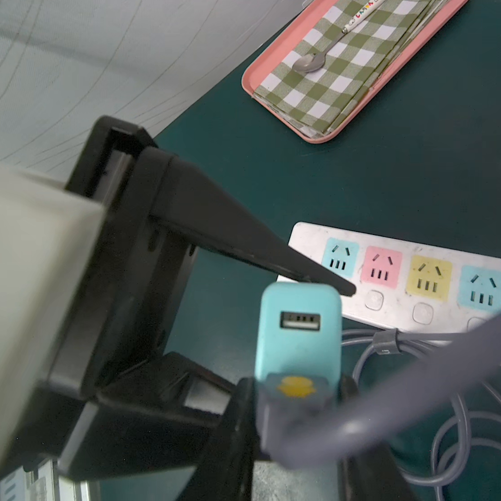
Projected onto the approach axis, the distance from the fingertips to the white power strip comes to 6.3 in.
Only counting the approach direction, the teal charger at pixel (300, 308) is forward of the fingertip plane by 0.4 in.
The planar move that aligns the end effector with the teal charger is 0.1 in right and 1.0 in up.
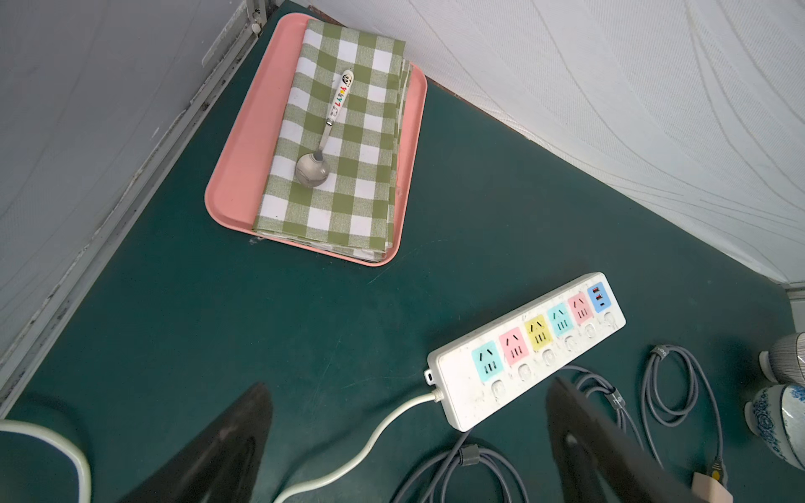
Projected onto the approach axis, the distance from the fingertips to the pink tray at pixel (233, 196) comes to 9.5 in.
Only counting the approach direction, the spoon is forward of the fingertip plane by 10.7 in.
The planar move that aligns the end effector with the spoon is 4.0 in left and 0.6 in up.
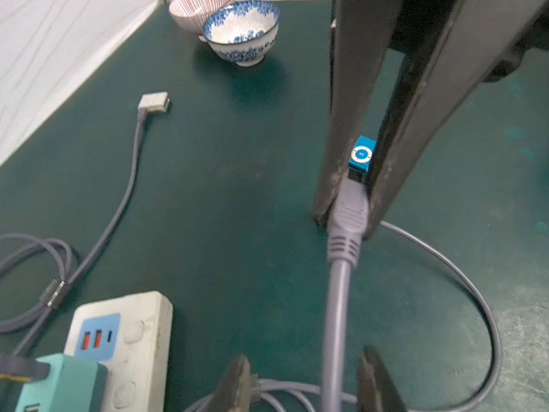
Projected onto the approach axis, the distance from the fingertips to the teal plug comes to 2.4 in.
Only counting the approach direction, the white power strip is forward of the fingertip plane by 4.9 in.
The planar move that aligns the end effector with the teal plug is 5.6 in left and 4.4 in down.
